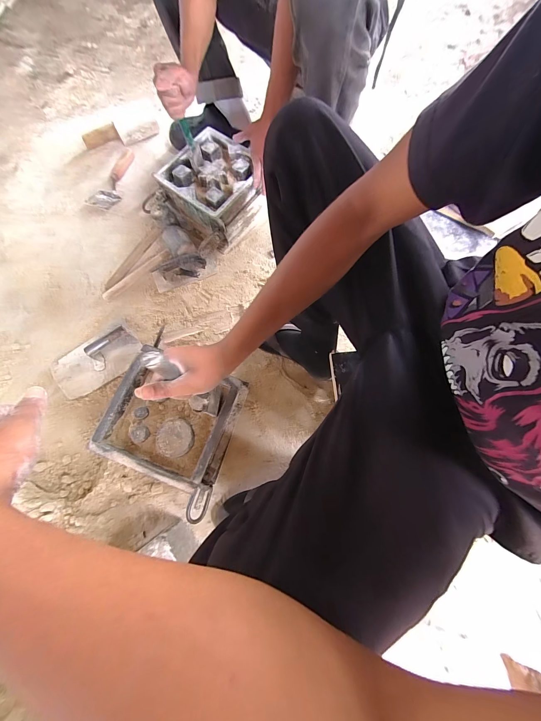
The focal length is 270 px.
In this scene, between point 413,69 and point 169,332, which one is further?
point 413,69

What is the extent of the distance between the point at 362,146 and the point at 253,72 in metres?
1.153

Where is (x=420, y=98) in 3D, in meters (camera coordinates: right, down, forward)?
(0.551, -0.960, 0.994)

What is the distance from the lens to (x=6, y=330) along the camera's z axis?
758 mm

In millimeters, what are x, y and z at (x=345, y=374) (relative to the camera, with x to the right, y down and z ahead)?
(144, 27, 518)

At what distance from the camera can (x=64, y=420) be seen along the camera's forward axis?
0.669 metres

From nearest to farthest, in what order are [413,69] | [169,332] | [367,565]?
1. [367,565]
2. [169,332]
3. [413,69]

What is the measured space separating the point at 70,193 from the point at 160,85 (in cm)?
50.0

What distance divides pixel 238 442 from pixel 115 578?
1.716 ft

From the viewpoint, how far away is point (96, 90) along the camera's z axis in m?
0.946

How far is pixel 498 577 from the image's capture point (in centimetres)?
60.6

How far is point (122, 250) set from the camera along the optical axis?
80.9 cm

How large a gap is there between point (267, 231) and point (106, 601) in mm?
866

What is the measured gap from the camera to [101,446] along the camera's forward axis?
0.537m

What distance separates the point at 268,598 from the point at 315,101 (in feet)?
1.695

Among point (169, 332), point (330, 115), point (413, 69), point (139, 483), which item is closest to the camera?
point (330, 115)

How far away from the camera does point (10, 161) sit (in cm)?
86.7

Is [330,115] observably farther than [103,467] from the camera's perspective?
No

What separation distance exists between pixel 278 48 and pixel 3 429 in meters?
0.780

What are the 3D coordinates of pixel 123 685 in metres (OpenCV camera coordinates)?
(-0.058, 0.129, 0.107)

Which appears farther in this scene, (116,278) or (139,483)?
(116,278)

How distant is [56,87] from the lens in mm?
967

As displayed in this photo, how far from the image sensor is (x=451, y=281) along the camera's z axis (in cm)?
35.9
